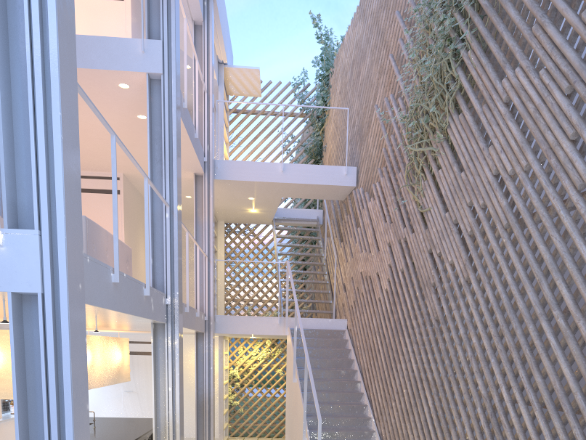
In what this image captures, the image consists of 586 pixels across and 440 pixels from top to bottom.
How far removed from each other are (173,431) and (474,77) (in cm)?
244

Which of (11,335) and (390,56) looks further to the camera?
(390,56)

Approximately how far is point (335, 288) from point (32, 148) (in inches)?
182

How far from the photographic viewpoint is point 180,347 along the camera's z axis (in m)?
3.55

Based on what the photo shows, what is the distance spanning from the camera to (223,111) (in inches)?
275

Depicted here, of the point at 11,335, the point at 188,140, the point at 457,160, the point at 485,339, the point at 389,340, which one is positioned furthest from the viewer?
the point at 188,140

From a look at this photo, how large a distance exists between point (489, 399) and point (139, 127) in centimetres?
309

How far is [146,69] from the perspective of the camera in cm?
379

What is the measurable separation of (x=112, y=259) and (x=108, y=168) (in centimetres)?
200

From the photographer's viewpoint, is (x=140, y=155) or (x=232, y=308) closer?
(x=140, y=155)

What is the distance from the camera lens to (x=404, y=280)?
405cm

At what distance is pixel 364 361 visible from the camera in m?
4.82

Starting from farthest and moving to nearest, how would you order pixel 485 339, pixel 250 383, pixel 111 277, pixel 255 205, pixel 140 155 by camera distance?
pixel 250 383 > pixel 255 205 > pixel 140 155 > pixel 485 339 > pixel 111 277

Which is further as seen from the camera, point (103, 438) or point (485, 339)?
point (103, 438)

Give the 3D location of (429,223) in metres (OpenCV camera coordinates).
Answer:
(0.79, 0.02, 3.67)

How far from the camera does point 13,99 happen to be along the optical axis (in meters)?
1.88

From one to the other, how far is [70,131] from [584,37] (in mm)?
1706

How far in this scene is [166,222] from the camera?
143 inches

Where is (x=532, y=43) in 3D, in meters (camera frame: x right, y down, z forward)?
(0.95, -0.65, 2.72)

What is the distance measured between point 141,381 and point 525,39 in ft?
18.5

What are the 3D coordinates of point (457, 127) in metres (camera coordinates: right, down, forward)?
(0.85, -0.44, 3.41)

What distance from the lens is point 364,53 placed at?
6.02m

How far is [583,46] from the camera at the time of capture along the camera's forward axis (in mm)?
2479
